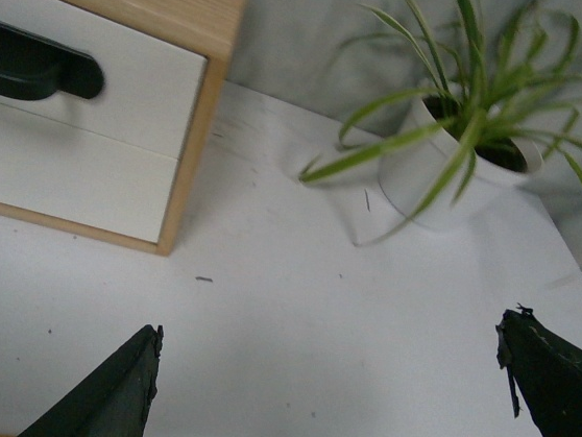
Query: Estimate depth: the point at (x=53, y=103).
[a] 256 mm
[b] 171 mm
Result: [a]
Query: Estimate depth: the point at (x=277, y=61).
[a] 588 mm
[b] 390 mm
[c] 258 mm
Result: [a]
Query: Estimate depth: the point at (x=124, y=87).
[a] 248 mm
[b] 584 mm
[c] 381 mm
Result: [a]
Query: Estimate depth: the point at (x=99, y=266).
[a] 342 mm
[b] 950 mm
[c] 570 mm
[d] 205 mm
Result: [a]
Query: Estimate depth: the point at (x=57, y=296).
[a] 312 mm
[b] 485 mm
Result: [a]
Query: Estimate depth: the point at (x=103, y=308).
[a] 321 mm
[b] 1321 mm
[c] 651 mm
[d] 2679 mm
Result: [a]
